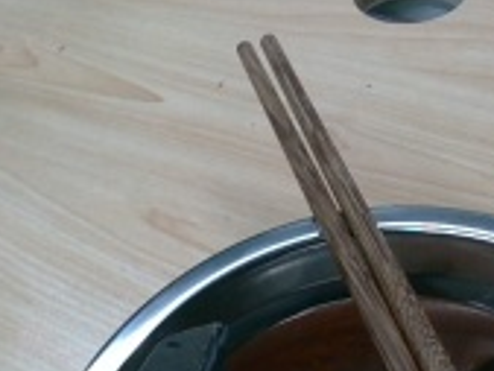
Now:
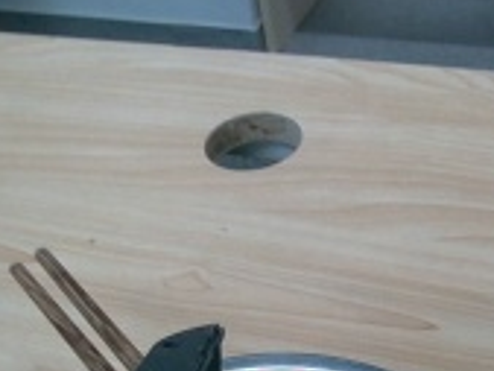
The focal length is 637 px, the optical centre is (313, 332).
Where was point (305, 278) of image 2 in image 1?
[457, 149]
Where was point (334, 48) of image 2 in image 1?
out of view
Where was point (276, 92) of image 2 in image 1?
out of view
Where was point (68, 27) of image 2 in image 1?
out of view
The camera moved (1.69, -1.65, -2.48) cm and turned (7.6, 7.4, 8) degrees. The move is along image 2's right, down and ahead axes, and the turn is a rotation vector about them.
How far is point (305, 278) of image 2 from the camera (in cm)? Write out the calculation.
Match in image 1: (457, 149)
Lens distortion: small
Without the rotation = (457, 149) rotated by (-7.6, -7.4, -8) degrees = (350, 228)
Parallax in y = 228 - 278 = -50 px
Pixels from centre = 228 - 332 = -104 px
Depth = (focal length * move down - pixels from centre * move ahead) / parallax = (637 * (-1.65) - (-104) * (-2.48)) / (-50) = (-1051.05 - 257.92) / (-50) = -1308.97 / (-50) = 26.2 cm
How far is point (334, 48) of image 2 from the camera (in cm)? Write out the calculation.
Match in image 1: out of view, so can't triangulate
Estimated depth ~ 152.9 cm
